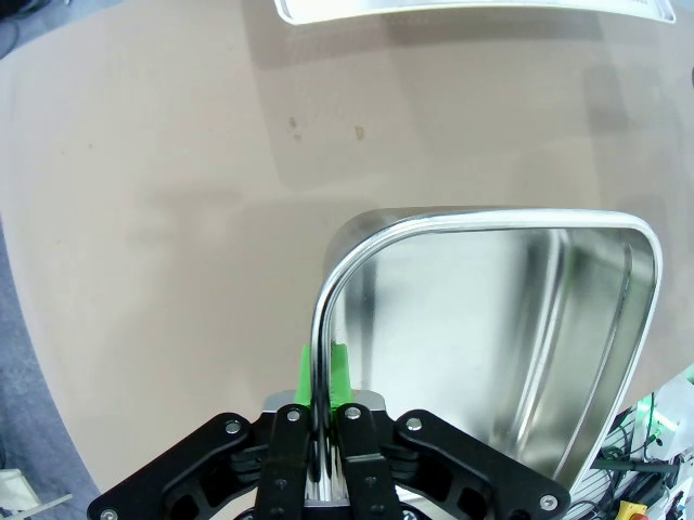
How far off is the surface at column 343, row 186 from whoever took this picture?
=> 33.6 cm
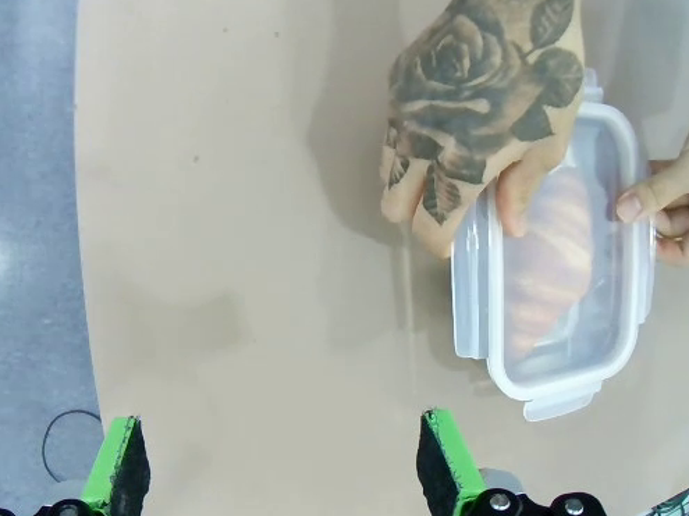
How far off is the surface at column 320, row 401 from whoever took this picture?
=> 34.0 cm
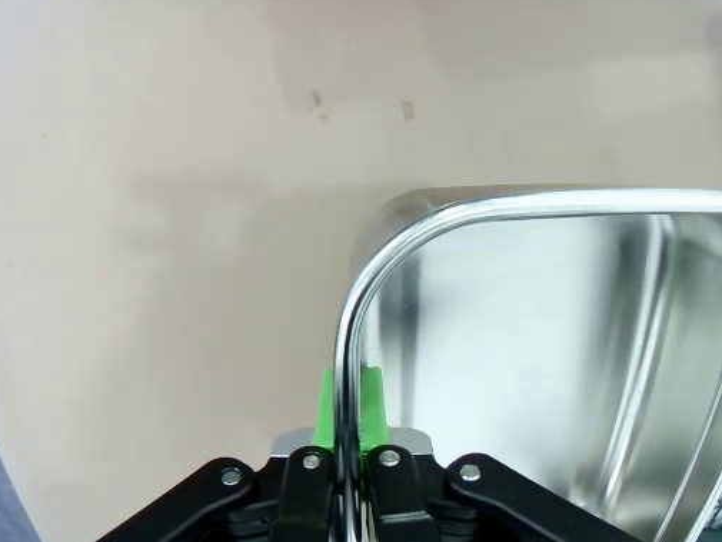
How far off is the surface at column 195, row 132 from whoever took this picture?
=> 31.3 cm
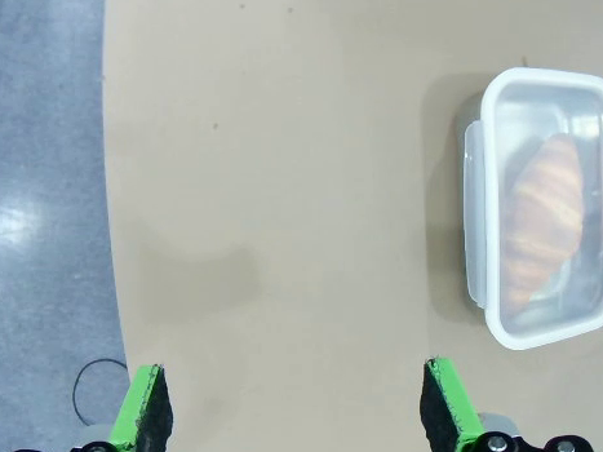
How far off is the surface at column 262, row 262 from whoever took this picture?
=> 32.4 cm
